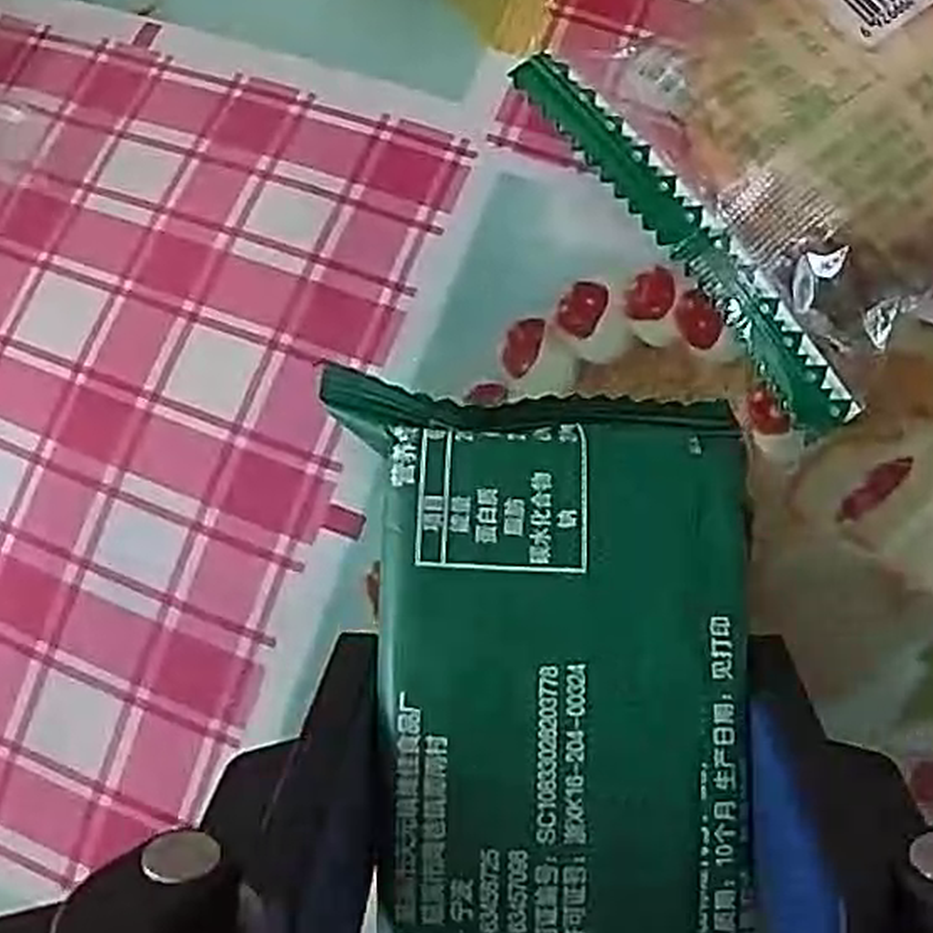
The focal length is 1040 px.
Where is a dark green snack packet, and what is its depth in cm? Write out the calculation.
Pixel: (558, 547)
Endpoints: (382, 706), (741, 687)
Apparent span = √((741 - 382)² + (706 - 687)²) = 360 px
Physical span ≈ 3.8 cm
Depth = focal length · physical span / apparent span = 1040 · 3.8 / 360 = 11.0 cm
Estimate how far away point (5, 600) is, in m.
0.13
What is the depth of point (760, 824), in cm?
9.7
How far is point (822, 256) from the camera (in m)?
0.13
